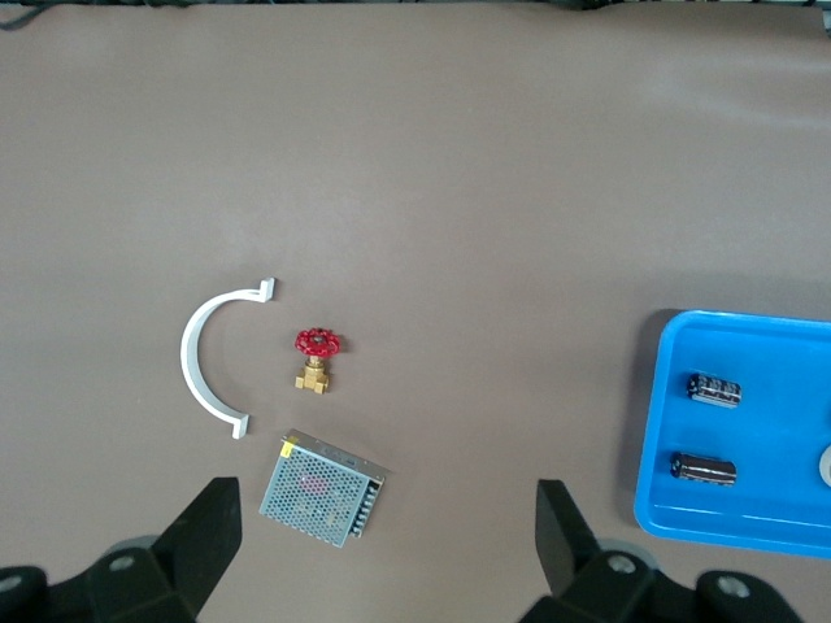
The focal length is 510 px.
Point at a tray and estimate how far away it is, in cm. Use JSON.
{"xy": [753, 430], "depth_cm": 57.7}
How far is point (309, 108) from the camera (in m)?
0.583
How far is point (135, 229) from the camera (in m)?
0.618
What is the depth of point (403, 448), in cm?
61.9
